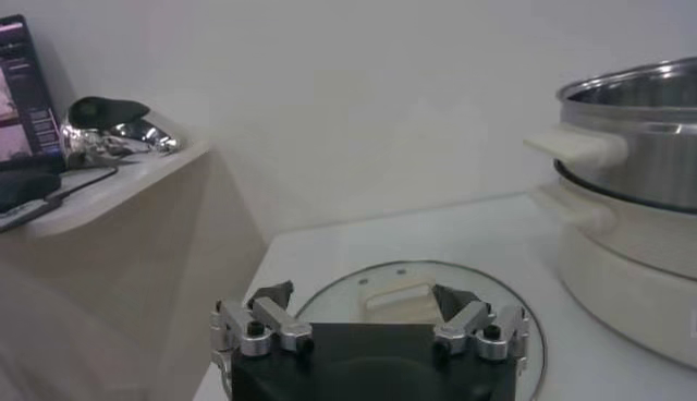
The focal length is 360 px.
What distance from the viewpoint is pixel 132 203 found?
0.711 meters

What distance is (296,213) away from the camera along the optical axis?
0.703 meters

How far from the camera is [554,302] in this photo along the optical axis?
0.399 m

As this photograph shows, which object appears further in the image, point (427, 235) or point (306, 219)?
point (306, 219)

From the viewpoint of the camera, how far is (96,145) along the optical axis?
585 millimetres

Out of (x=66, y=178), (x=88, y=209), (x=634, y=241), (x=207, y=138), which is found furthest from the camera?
(x=207, y=138)

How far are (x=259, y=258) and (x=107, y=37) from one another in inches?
18.84

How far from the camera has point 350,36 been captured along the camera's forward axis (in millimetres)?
585

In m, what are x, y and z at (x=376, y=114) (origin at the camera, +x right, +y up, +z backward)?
(0.045, 0.152, -0.628)

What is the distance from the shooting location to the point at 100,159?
58.9 centimetres

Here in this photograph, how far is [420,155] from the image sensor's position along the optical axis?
2.132 feet

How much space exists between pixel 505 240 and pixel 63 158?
29.30 inches

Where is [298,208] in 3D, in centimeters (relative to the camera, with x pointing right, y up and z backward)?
(-10.0, -1.3, -70.0)

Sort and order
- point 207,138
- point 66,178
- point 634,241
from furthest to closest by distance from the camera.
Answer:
point 207,138, point 66,178, point 634,241

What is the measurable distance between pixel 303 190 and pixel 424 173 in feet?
0.751

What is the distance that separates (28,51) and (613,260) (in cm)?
88.4

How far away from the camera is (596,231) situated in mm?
317

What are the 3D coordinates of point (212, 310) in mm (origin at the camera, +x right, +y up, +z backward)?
(-308, -241, -799)

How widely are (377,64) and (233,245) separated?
0.451m

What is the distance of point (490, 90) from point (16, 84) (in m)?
0.811

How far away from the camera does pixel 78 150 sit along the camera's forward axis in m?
0.593

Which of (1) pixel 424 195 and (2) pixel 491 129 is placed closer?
(2) pixel 491 129
